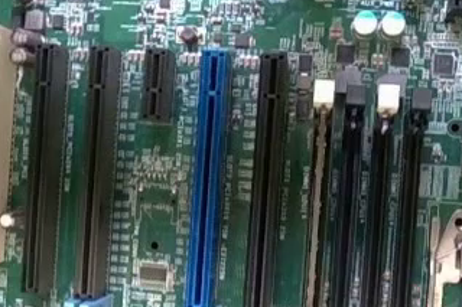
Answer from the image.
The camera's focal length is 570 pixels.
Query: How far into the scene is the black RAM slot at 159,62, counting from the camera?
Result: approximately 7.8 inches
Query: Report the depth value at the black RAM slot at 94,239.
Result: approximately 8.0 inches
